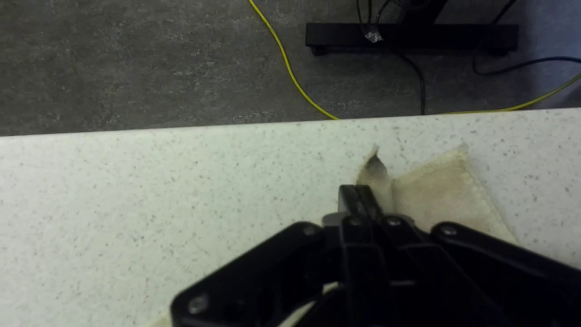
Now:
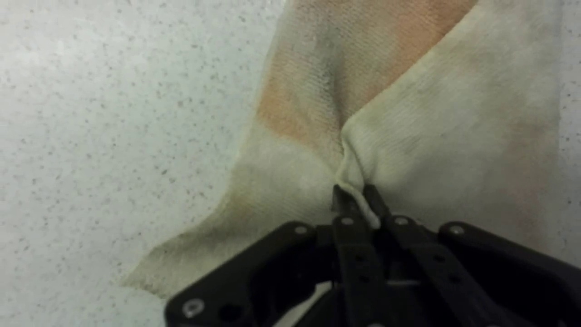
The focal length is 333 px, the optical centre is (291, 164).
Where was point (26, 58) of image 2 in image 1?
[92, 271]
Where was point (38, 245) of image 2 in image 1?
out of view
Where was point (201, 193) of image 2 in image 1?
out of view
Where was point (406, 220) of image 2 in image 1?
on the gripper
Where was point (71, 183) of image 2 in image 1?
out of view
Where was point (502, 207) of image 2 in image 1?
out of view
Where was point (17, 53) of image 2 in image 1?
[87, 266]
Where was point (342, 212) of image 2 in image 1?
on the gripper
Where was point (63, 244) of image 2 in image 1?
out of view
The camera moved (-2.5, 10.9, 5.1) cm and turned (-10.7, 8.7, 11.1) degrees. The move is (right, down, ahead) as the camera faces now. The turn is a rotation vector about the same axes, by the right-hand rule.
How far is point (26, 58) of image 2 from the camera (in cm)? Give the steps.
In image 1: (92, 271)
Lens distortion: small
Corrected for the turn = (92, 271) rotated by (10.7, -8.7, -11.1) degrees = (51, 256)
Shift in y = 256 - 58 = 198 px
Pixels from centre = 256 - 164 = 92 px
Depth = (focal length · move down - pixels from centre · move ahead) / shift = (333 · 10.9 - 92 · 5.1) / 198 = (3629.7 - 469.2) / 198 = 3160.5 / 198 = 16.0 cm
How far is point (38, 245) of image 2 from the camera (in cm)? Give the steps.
In image 1: out of view, so can't triangulate
Depth by eye ≈ 17.4 cm
